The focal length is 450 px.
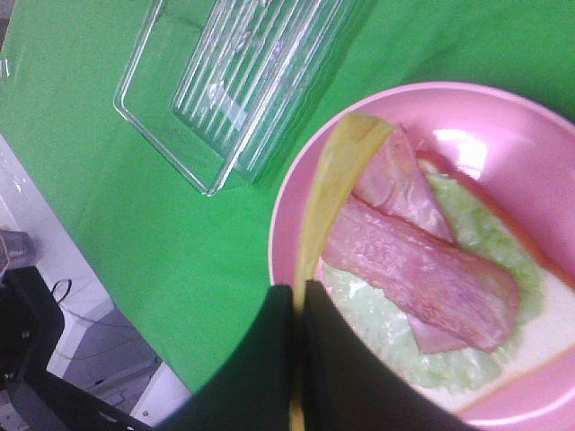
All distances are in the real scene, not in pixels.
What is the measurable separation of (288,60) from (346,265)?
15.5 centimetres

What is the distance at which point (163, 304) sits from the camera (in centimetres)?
42.3

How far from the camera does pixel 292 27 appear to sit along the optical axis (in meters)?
0.326

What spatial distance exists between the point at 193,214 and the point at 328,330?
0.317 meters

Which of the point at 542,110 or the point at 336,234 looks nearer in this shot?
the point at 542,110

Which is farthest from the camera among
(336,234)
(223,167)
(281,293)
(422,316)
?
(223,167)

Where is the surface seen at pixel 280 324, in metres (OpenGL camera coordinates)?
(-0.001, -0.026, -0.094)

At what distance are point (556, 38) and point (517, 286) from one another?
13.0 cm

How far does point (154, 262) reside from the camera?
42.8 centimetres

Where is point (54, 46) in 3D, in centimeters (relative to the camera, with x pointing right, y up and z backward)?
(-26.6, 17.5, -51.8)

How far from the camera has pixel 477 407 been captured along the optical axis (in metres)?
0.253

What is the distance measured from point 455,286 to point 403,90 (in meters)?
0.110

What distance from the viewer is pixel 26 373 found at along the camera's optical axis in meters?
0.496

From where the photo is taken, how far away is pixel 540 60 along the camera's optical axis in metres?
0.240

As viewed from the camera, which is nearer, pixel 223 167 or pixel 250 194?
pixel 223 167

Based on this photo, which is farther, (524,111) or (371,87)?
(371,87)

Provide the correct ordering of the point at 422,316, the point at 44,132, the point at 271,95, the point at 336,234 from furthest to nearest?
the point at 44,132
the point at 271,95
the point at 336,234
the point at 422,316

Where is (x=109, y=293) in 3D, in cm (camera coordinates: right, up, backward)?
(-18.6, -9.8, -47.2)

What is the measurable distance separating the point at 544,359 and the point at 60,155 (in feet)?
1.648

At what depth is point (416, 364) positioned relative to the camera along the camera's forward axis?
0.829 ft

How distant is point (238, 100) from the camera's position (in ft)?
1.176

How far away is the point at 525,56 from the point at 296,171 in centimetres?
14.3

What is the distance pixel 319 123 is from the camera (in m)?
0.318
